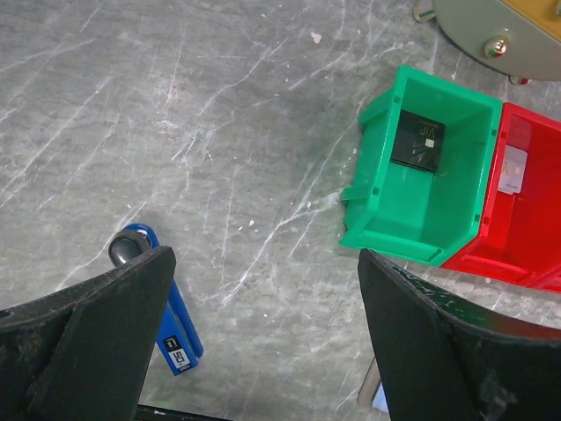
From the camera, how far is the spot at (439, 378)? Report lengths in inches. roughly 3.2 in
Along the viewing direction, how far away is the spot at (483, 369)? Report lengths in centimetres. roughly 6.5 cm
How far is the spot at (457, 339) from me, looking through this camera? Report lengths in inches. roughly 2.9 in
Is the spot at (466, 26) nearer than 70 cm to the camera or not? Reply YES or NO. YES
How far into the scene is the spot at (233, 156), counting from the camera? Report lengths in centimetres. roughly 37.1 cm
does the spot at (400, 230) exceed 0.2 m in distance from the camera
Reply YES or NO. YES
